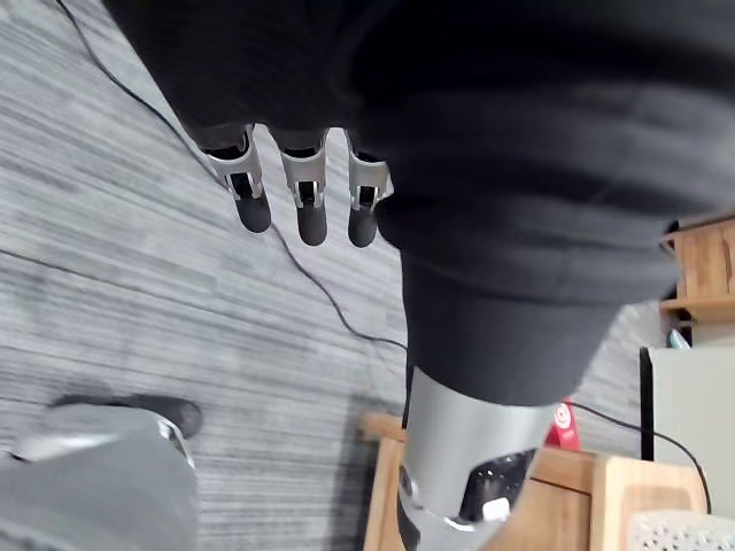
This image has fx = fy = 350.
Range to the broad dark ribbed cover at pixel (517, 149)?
48 mm
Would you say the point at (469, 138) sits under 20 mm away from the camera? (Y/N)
N
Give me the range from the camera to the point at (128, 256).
526 mm
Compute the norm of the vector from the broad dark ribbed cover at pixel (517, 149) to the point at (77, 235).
634 mm
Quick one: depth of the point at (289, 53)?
64 mm
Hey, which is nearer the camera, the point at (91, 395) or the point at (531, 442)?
the point at (531, 442)
